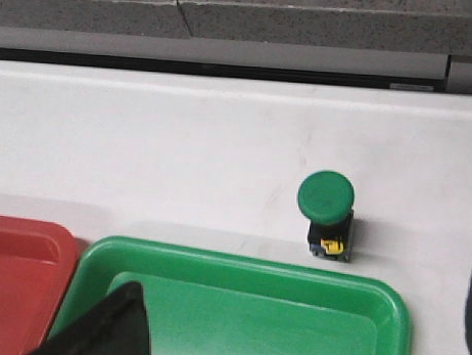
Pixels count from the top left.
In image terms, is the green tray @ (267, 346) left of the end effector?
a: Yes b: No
a

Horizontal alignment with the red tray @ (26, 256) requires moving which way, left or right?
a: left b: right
a

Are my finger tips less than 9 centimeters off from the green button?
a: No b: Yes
a

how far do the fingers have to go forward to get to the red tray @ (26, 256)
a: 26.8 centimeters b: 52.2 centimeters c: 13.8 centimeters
a

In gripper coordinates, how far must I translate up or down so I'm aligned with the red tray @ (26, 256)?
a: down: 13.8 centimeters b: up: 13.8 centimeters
a

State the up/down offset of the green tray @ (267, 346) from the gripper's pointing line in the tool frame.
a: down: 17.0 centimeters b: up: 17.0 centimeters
a

